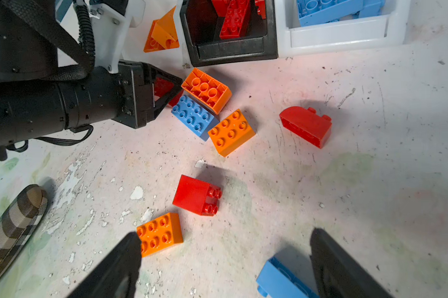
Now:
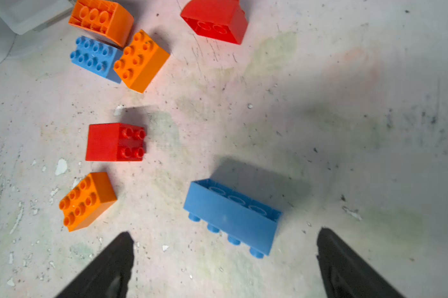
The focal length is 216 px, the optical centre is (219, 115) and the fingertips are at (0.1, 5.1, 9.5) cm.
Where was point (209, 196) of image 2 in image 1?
[279, 277]
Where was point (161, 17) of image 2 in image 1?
[253, 99]
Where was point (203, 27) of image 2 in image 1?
[293, 126]
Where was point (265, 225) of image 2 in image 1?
out of view
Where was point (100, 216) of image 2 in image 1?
[164, 251]
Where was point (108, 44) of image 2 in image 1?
[207, 110]
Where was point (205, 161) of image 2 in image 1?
[272, 239]
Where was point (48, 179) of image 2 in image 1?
[122, 200]
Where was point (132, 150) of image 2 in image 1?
[212, 208]
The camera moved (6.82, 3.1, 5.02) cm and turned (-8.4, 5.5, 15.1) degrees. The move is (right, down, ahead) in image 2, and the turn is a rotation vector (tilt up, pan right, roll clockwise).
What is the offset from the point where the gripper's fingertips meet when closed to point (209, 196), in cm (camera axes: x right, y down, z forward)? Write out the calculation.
In image 1: (279, 277)
Lens distortion: small
Without the rotation = (279, 277) rotated by (8.4, -5.5, -15.1) degrees = (285, 213)
Shift in x = 285 - 209 = 76 px
Pixels from centre = 285 - 219 = 66 px
Depth = (focal length × move right - pixels from centre × move ahead) / shift = (216 × 6.82 - 66 × 5.02) / 76 = (1473.12 - 331.32) / 76 = 1141.8 / 76 = 15.0 cm
Right of the camera ≈ -0.7 cm
Down from the camera ≈ 5.2 cm
From the fingertips = (right, down, depth) - fingertips = (-0.7, 5.2, 15.0) - (0.1, 5.1, 9.5) = (-0.8, 0.1, 5.5) cm
Is that point where the fingertips would close? no
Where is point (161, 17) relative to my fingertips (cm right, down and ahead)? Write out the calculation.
In image 1: (253, 99)
Lens distortion: small
Without the rotation = (253, 99) rotated by (8.4, -5.5, -15.1) degrees = (223, 61)
Shift in x = 223 - 161 = 62 px
Pixels from centre = 223 - 219 = 4 px
Depth = (focal length × move right - pixels from centre × move ahead) / shift = (216 × 6.82 - 4 × 5.02) / 62 = (1473.12 - 20.08) / 62 = 1453.04 / 62 = 23.4 cm
Right of the camera ≈ -6.3 cm
Down from the camera ≈ -10.0 cm
From the fingertips = (right, down, depth) - fingertips = (-6.3, -10.0, 23.4) - (0.1, 5.1, 9.5) = (-6.4, -15.1, 13.9) cm
Is that point where the fingertips would close? no
